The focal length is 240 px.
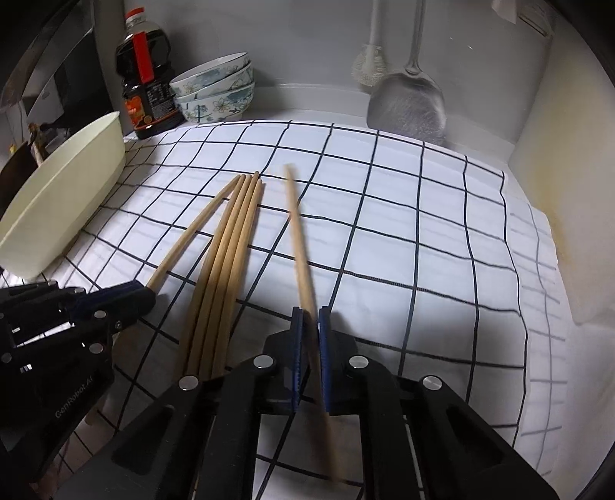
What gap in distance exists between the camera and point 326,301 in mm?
135

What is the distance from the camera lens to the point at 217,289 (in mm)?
135

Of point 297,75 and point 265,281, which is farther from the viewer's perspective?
point 297,75

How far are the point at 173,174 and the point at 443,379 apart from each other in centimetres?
29.5

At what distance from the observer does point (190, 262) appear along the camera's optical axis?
0.494ft

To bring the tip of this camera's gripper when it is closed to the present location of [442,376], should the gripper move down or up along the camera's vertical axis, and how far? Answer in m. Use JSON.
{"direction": "down", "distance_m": 0.026}

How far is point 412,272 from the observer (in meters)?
0.143

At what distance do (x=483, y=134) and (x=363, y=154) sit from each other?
233 millimetres

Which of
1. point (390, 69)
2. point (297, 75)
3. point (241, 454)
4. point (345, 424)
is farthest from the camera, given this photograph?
point (297, 75)

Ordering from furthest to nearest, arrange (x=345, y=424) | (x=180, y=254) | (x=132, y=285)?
1. (x=180, y=254)
2. (x=132, y=285)
3. (x=345, y=424)

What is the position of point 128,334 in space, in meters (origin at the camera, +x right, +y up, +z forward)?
(-0.120, -0.048, 0.119)

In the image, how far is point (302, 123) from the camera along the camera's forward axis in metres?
0.221

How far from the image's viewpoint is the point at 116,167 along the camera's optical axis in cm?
20.1

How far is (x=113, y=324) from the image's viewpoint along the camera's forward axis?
0.093 meters

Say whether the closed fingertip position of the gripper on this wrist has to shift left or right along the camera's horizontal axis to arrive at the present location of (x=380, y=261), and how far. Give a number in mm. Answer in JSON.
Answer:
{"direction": "right", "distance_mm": 45}

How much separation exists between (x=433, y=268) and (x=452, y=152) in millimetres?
136

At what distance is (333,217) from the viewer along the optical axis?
0.172 meters

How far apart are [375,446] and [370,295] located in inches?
3.85

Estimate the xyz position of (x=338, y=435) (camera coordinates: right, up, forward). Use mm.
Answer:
(14, -85, 93)

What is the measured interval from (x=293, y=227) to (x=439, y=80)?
0.301m

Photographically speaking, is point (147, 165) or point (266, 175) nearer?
point (266, 175)

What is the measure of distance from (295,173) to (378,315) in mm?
142

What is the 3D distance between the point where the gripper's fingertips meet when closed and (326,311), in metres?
0.018

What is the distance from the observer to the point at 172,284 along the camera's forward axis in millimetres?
141

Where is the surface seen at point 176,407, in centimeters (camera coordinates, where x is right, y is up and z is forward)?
(-3.9, -4.3, 5.3)

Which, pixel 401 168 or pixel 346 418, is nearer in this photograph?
pixel 346 418

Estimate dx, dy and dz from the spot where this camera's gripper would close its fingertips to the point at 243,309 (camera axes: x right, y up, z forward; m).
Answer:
(-0.039, 0.009, 0.003)
